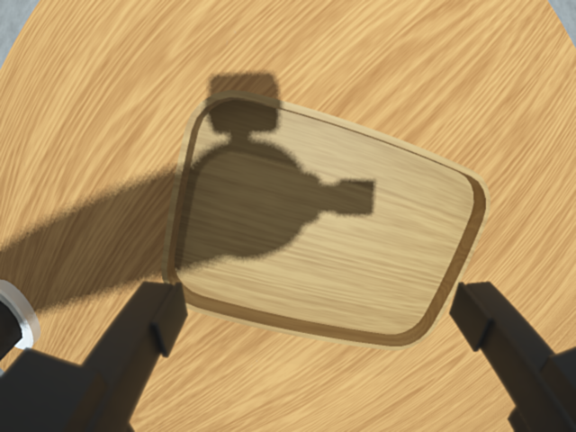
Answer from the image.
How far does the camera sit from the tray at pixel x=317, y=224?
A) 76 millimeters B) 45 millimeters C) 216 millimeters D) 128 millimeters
C) 216 millimeters

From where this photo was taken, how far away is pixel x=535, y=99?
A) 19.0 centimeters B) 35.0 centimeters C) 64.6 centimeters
A) 19.0 centimeters

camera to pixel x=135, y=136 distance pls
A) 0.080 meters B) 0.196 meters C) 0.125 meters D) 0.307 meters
B) 0.196 meters

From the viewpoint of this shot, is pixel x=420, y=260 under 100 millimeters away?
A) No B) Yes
A) No

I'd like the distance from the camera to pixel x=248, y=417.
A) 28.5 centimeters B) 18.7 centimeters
A) 28.5 centimeters

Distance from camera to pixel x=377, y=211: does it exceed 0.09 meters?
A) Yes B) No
A) Yes

